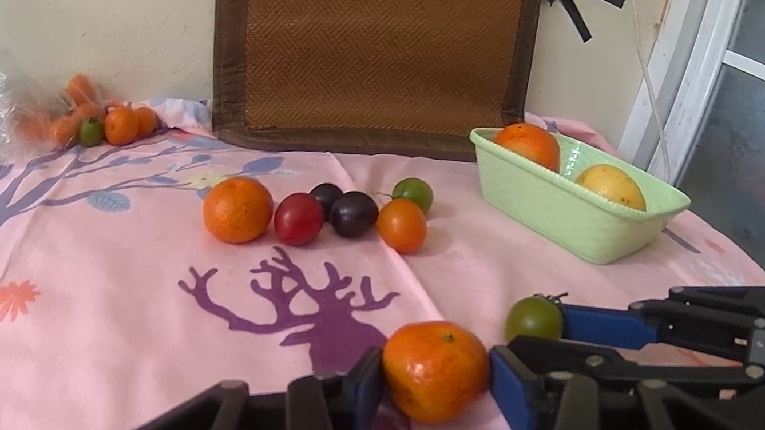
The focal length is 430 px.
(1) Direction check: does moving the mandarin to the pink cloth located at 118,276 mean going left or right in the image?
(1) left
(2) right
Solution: 1
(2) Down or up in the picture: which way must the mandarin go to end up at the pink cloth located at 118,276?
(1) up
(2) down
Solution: 1
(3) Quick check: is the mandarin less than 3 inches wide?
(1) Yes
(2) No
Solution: 1
